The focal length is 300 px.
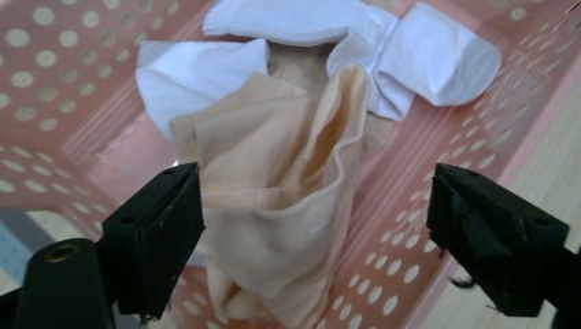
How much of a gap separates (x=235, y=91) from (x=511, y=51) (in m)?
0.193

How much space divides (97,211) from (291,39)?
14.9 centimetres

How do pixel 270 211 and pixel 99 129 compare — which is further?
pixel 99 129

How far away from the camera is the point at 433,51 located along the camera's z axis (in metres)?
0.205

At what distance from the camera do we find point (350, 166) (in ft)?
0.421

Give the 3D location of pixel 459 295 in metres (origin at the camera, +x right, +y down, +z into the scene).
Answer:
(0.107, 0.083, 0.187)

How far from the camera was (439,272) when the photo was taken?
108mm

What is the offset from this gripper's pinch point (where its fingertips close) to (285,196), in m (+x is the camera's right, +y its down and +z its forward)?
(-0.012, 0.008, 0.034)

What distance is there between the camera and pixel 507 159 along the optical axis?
0.396 ft

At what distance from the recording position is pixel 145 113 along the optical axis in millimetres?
199

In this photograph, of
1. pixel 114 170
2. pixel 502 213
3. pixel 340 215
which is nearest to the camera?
pixel 502 213

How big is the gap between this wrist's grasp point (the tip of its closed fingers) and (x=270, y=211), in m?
0.020

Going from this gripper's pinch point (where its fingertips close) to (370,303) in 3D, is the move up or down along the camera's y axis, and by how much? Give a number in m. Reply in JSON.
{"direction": "down", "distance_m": 0.054}

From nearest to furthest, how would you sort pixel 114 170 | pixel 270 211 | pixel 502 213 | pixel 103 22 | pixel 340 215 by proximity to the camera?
pixel 502 213 < pixel 270 211 < pixel 340 215 < pixel 103 22 < pixel 114 170

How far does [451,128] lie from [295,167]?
0.389ft

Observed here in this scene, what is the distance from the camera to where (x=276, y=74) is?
0.191m

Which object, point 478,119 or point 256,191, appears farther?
point 478,119

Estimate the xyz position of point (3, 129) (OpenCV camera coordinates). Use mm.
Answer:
(-149, -18, 153)

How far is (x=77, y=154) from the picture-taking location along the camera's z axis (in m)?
0.190

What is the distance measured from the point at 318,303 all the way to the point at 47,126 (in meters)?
0.185

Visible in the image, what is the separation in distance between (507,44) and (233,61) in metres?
0.199

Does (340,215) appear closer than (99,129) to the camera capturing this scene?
Yes

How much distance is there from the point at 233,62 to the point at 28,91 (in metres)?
0.108

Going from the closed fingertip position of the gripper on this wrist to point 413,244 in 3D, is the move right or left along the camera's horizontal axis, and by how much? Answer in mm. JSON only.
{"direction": "right", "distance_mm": 47}

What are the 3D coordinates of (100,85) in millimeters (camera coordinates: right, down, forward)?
(-120, -50, 186)

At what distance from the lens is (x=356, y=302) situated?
144 millimetres

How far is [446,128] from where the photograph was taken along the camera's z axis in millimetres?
202
